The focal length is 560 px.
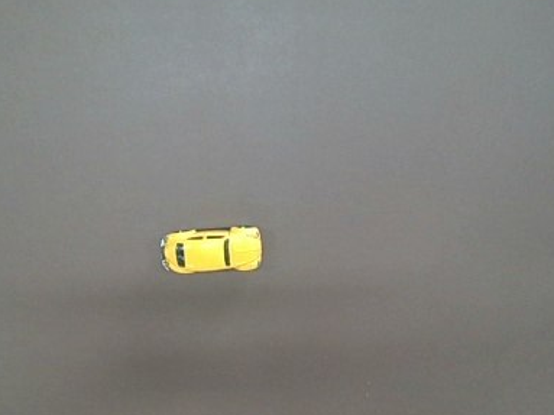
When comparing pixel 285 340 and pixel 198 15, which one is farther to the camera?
pixel 285 340

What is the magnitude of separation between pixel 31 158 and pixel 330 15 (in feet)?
1.153

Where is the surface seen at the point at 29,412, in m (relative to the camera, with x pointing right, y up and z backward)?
(-0.297, -0.246, -0.627)

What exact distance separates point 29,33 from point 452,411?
638mm

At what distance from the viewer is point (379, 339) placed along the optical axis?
0.650m

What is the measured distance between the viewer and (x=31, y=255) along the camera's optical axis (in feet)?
1.995

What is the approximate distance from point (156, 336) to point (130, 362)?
45mm

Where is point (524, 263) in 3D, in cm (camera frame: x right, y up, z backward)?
(27.8, -6.5, -65.3)

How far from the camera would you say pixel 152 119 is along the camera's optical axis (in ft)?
1.981

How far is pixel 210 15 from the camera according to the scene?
59.7 cm

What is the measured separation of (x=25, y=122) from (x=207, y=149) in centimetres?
19.8

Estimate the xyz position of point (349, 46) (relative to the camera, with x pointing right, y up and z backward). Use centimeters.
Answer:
(7.3, 16.5, -61.2)

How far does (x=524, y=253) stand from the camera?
0.651m

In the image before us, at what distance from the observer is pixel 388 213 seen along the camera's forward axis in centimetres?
63.5

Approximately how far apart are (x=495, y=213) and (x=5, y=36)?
1.839 feet

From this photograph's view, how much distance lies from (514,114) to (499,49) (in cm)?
6.9

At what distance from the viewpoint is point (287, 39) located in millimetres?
606

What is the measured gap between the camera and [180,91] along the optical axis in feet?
1.979

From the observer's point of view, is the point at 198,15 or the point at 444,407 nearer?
the point at 198,15

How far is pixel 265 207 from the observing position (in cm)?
62.3

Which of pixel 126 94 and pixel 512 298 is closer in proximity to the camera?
pixel 126 94
